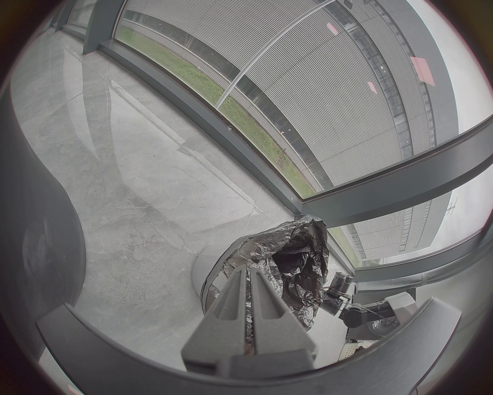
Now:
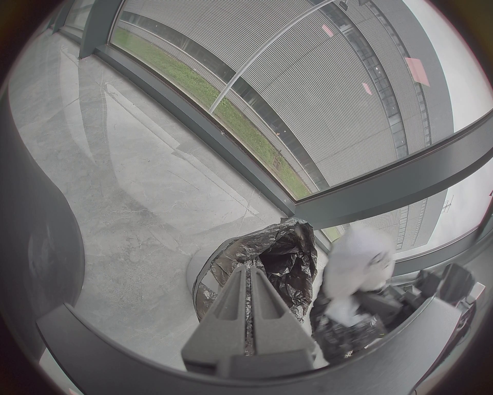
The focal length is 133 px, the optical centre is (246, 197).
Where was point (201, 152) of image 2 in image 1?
[207, 148]
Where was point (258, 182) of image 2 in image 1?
[265, 179]
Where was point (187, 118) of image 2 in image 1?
[193, 113]
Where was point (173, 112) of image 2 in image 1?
[179, 107]
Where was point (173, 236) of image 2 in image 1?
[178, 233]
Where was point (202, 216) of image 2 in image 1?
[208, 213]
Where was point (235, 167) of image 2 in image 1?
[242, 164]
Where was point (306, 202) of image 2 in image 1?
[312, 201]
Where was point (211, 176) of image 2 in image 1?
[218, 173]
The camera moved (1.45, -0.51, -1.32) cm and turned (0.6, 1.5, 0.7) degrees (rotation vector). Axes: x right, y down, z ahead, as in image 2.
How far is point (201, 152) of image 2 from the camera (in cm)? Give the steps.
In image 1: (207, 148)
Lens distortion: small
Corrected for the turn = (207, 148) rotated by (-0.6, -1.5, -0.7) degrees = (203, 150)
Parallax in x = 203 - 201 = 2 px, too small to triangulate
Estimated depth ≈ 46.4 cm
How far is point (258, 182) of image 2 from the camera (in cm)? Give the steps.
In image 1: (265, 179)
Lens distortion: small
Corrected for the turn = (265, 179) rotated by (-0.6, -1.5, -0.7) degrees = (261, 180)
Parallax in x = 261 - 258 = 3 px, too small to triangulate
Estimated depth ≈ 57.0 cm
